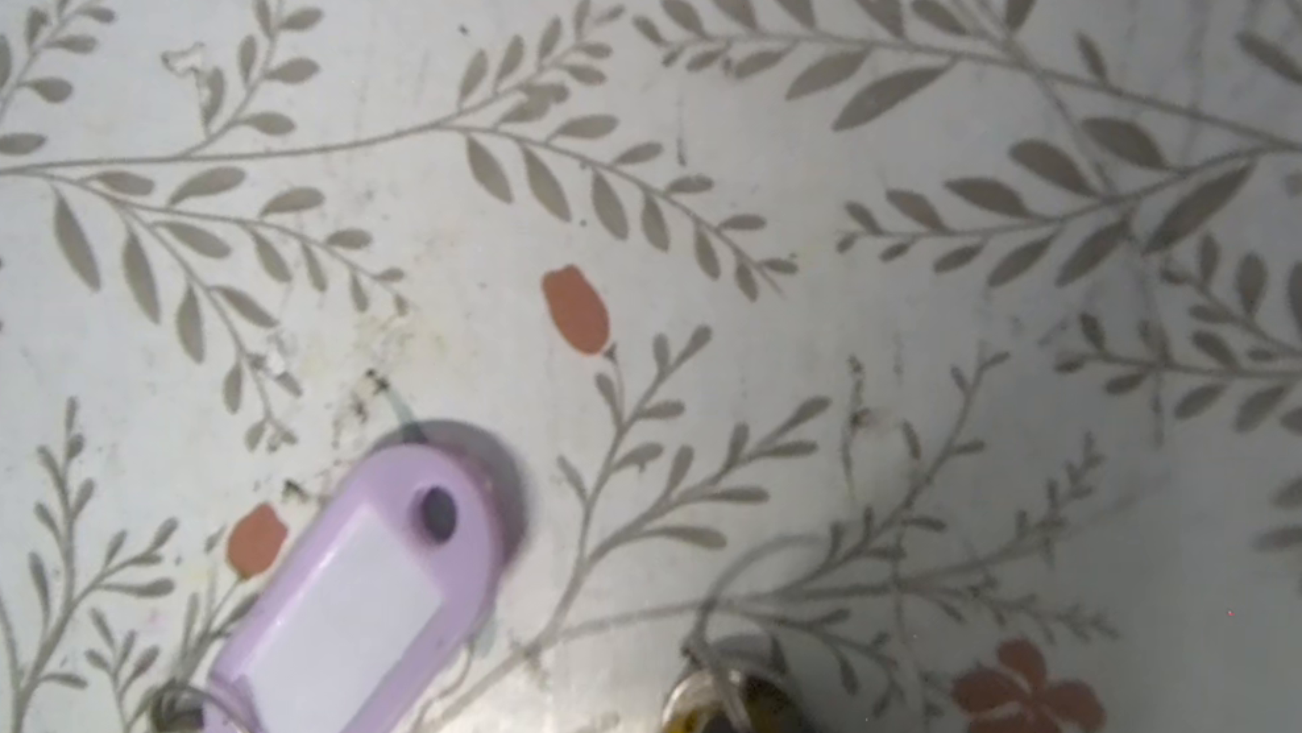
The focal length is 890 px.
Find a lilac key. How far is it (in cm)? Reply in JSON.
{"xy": [368, 611], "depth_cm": 10.2}
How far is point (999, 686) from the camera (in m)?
0.10
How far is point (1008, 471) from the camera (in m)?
0.09
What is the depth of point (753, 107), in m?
0.09
